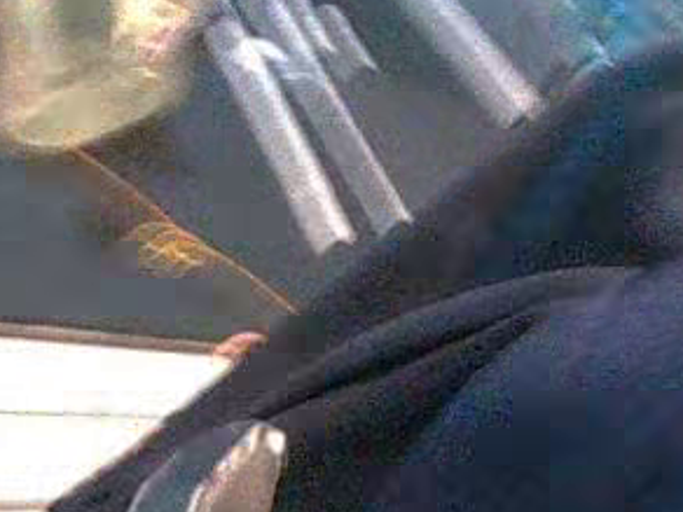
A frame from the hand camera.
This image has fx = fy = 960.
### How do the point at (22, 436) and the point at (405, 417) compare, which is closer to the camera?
point at (405, 417)

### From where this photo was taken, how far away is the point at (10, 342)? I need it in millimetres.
1110

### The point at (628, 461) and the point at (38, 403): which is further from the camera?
point at (38, 403)

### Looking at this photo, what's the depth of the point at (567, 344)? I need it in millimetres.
116

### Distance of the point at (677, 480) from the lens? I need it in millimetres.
96

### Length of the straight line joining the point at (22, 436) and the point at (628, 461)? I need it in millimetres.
1000

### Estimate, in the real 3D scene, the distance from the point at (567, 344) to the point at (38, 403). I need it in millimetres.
1018

